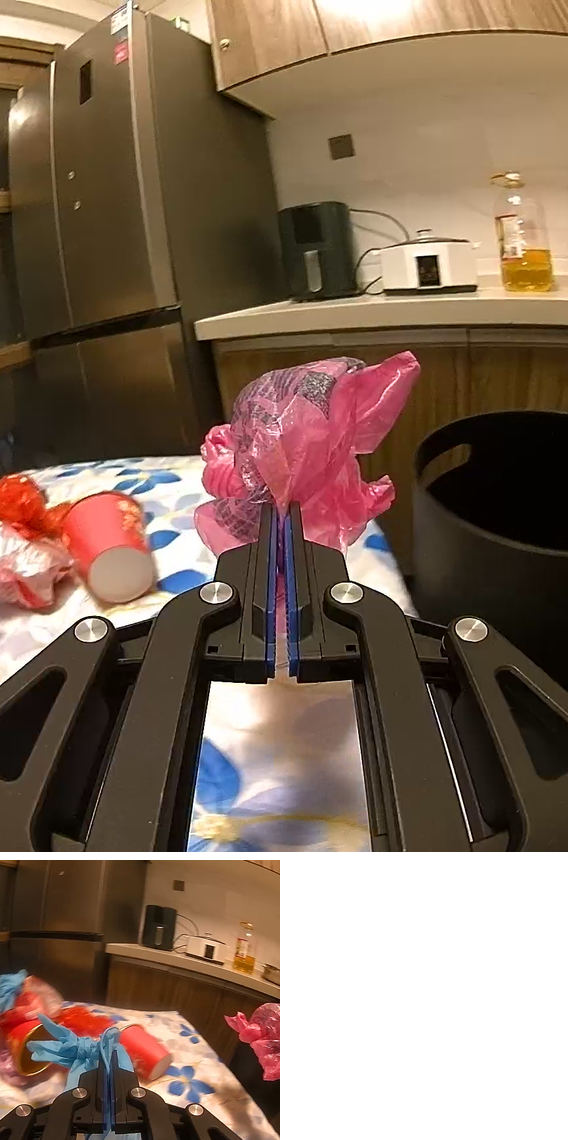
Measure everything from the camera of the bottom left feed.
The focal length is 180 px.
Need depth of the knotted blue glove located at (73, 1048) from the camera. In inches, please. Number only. 4.8
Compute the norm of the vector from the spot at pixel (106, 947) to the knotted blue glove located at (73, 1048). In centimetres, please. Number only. 88.8
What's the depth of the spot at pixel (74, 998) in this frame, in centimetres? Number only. 95.7
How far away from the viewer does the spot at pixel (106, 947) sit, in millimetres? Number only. 940
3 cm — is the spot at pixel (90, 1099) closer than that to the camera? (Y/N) N
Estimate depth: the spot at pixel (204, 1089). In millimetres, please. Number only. 278
